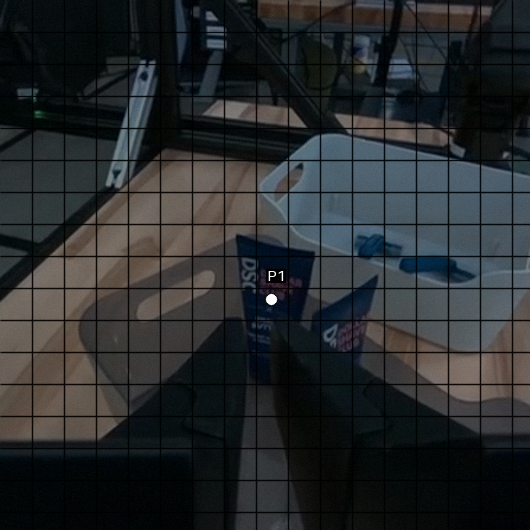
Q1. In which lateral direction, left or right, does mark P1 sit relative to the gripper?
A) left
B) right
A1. B

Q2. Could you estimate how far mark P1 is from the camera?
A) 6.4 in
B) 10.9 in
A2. B

